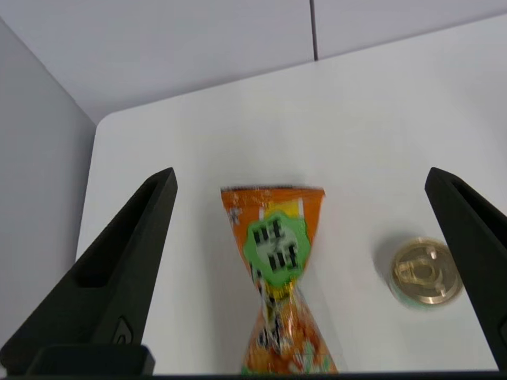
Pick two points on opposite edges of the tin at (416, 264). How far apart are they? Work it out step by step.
Actual size: about 6.2 cm
Edge pixels: (407, 241), (434, 306)
Apparent size = sqrt((434 - 407)^2 + (306 - 241)^2) = 70 px
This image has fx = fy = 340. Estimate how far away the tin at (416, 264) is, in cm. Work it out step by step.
Distance from the camera = focal length * actual size / apparent size = 340 * 6.2 / 70 = 30.1 cm
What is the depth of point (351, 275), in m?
0.36
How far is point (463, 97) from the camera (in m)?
0.46
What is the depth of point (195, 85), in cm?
55.5
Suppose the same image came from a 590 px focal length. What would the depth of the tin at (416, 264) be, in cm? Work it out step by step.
Distance from the camera = focal length * actual size / apparent size = 590 * 6.2 / 70 = 52.3 cm
